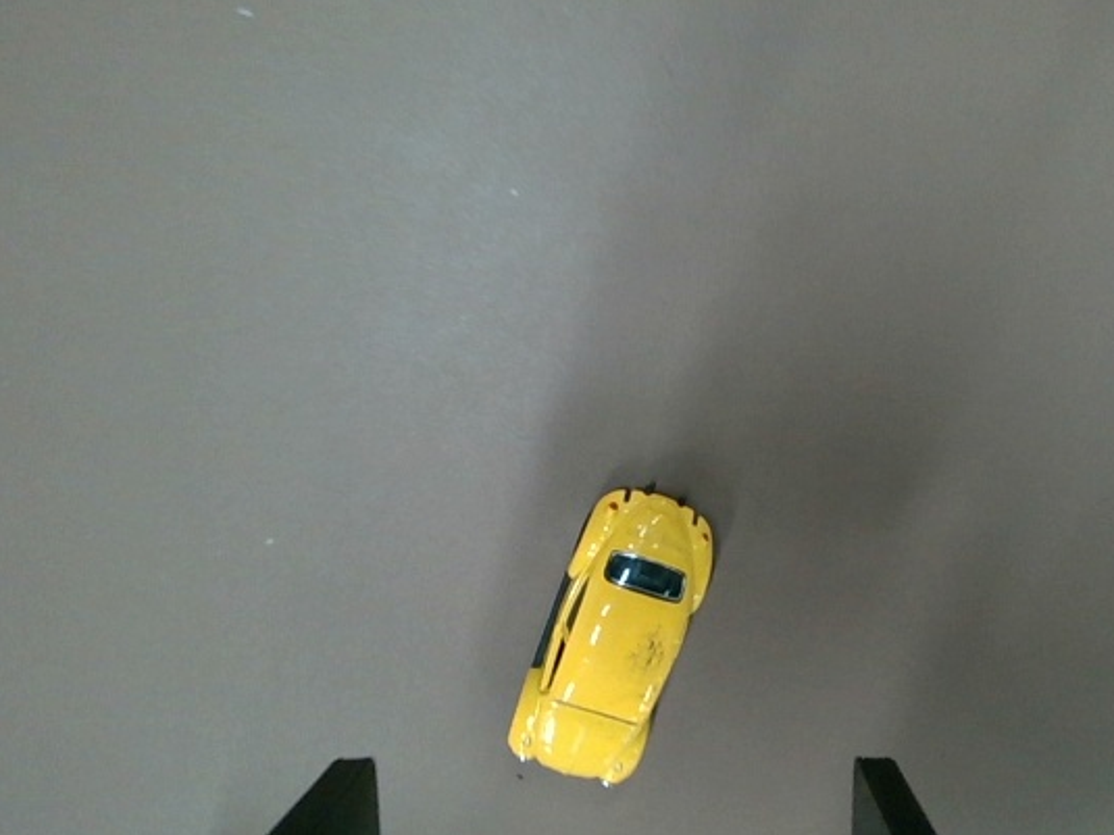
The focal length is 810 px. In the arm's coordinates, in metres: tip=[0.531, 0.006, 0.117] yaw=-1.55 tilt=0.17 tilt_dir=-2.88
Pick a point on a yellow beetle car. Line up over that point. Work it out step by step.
Yellow beetle car: pixel (631, 594)
Going straight down, the gripper lands at: (623, 594)
Error right in the picture ≈ 0.003 m
Error up in the picture ≈ 0.000 m
Picture right, in the arm's axes = (cos(yaw), sin(yaw)) = (cos(-1.55), sin(-1.55)) = (0.021, -1.000)
Picture up, in the arm's axes = (-sin(yaw), cos(yaw)) = (1.000, 0.021)
Move = error right * picture right + error up * picture up = 0.003 * (0.021, -1.000) + 0.000 * (1.000, 0.021) = (0.000, -0.003) m
Target = tip + move = (0.531, 0.006) + (0.000, -0.003) = (0.531, 0.003) m
Length of the move = sqrt(0.000^2 + (-0.003)^2) = 0.003 m
Already lined up (within 0.02 m)? 0.003 < 0.02, so yes
